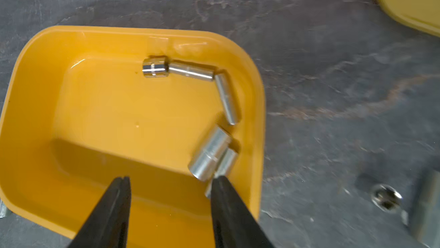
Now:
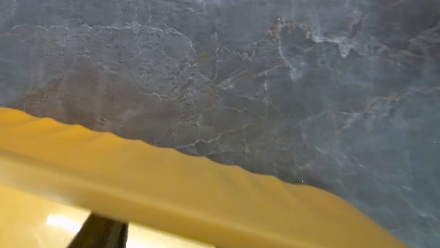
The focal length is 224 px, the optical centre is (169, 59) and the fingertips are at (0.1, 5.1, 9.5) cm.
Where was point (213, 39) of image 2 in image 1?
[170, 11]
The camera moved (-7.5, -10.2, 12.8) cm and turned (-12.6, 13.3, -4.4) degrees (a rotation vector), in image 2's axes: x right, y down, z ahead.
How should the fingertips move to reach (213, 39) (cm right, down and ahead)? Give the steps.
Same point in image 1: (170, 11)
Lens distortion: small
With the camera's turn undone = (170, 11) rotated by (12.6, -13.3, 4.4) degrees = (121, -48)
Shift in x = 121 - 213 = -92 px
Pixels from centre = 121 - 169 = -48 px
Depth = (focal length * move right - pixels from centre * move ahead) / shift = (224 * (-7.5) - (-48) * 12.8) / (-92) = (-1680 - (-614.4)) / (-92) = -1065.6 / (-92) = 11.6 cm
Right of the camera = (x - centre x) * depth / focal length = (213 - 169) * 11.6 / 224 = 2.3 cm
Down from the camera = (y - centre y) * depth / focal length = (39 - 59) * 11.6 / 224 = -1.0 cm
Offset = (right, down, depth) - fingertips = (2.3, -1.0, 11.6) - (0.1, 5.1, 9.5) = (2.2, -6.1, 2.1) cm
Between the fingers? no
